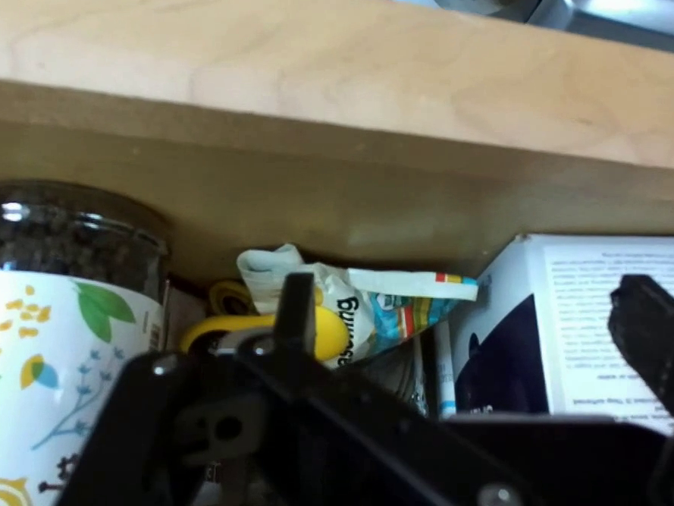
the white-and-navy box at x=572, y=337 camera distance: 19.3 centimeters
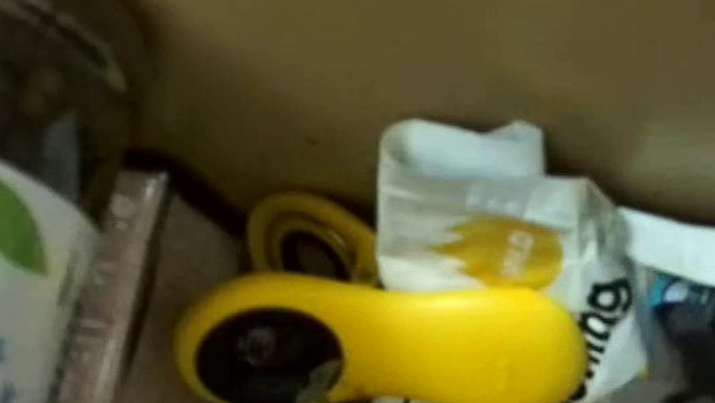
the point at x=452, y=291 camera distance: 16.8 centimeters
